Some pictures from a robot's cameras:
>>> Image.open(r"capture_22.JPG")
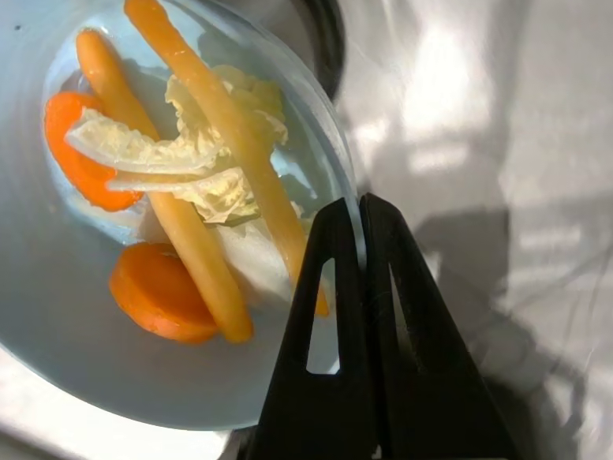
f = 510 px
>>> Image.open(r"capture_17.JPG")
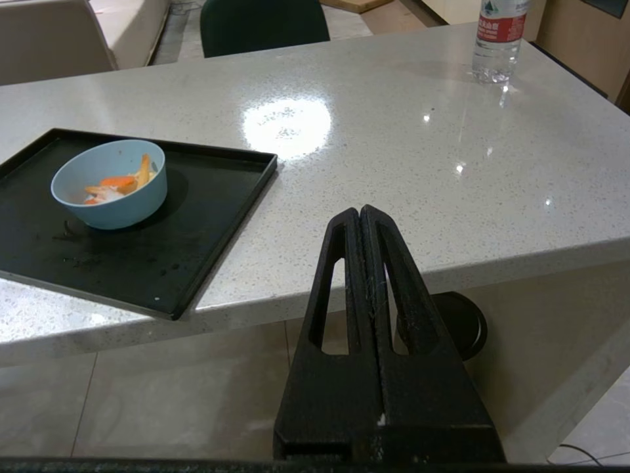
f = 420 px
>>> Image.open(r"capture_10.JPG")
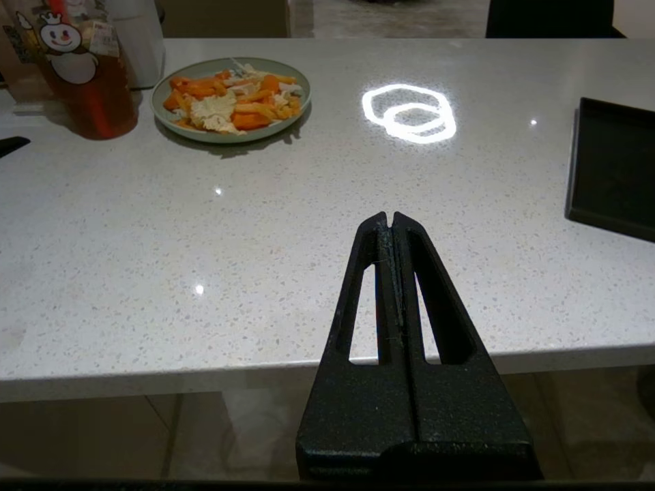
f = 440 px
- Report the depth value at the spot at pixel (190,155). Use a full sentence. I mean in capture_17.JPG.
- From where the picture was taken, the spot at pixel (190,155) is about 572 mm away.
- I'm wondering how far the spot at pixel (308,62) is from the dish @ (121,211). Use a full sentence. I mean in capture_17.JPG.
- As the crow flies, the dish @ (121,211) to the spot at pixel (308,62) is 467 mm.
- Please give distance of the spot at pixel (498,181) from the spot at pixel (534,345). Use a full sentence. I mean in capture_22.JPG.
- A straight line from the spot at pixel (498,181) to the spot at pixel (534,345) would be 295 mm long.
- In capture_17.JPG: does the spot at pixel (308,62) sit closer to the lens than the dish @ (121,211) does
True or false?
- False
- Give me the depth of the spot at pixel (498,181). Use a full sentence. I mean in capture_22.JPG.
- Relative to the camera, the spot at pixel (498,181) sits at a depth of 587 mm.
